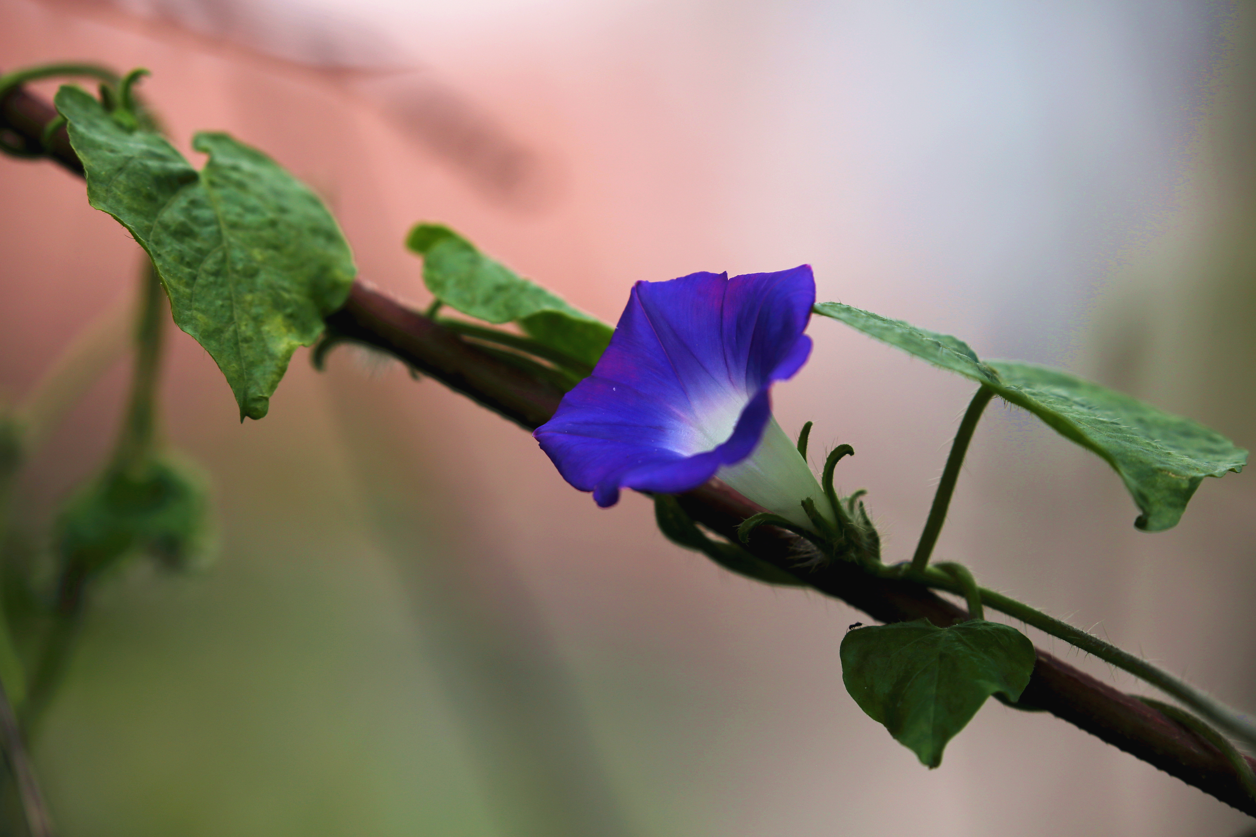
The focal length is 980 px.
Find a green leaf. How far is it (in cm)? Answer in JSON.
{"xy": [1083, 419], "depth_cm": 14.7}
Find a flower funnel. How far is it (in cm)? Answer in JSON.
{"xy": [692, 393], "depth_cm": 13.7}
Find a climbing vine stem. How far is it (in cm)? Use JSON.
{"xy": [950, 478], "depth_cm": 14.2}
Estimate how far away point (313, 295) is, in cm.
15.2
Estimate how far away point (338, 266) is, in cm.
15.5
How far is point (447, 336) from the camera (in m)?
0.16
